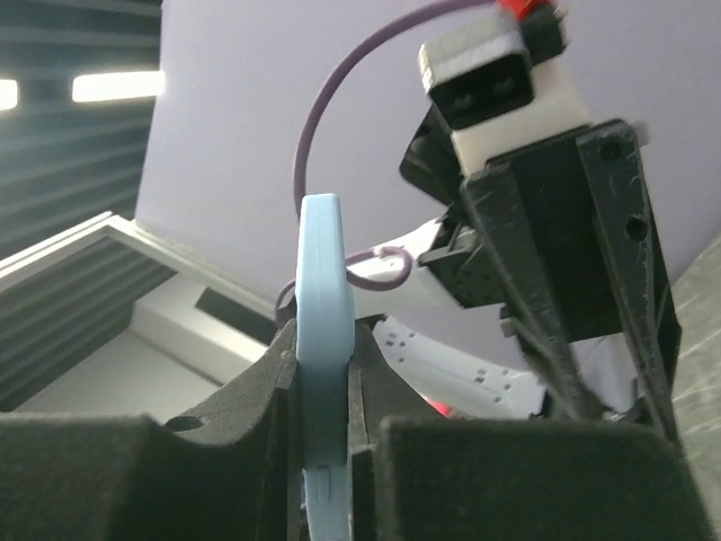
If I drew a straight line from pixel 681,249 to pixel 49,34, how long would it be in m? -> 2.43 meters
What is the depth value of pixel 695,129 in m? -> 0.63 meters
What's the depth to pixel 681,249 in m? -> 0.69 meters
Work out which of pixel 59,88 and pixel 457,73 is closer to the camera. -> Pixel 457,73
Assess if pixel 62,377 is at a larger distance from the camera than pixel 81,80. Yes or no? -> Yes
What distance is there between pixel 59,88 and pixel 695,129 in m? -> 2.50 meters
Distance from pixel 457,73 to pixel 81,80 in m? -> 2.58 meters
